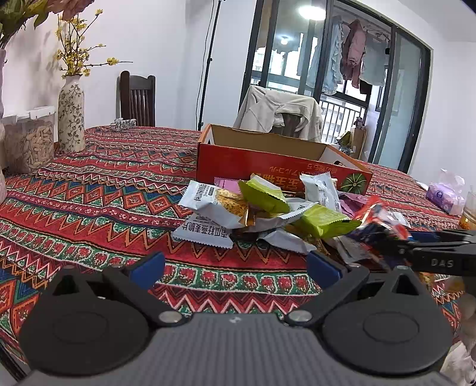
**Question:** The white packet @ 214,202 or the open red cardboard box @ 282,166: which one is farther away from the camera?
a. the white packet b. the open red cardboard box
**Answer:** b

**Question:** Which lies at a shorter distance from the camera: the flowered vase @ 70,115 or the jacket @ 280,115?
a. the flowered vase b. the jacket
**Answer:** a

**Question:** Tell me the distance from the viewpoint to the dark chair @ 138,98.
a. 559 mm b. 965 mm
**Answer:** b

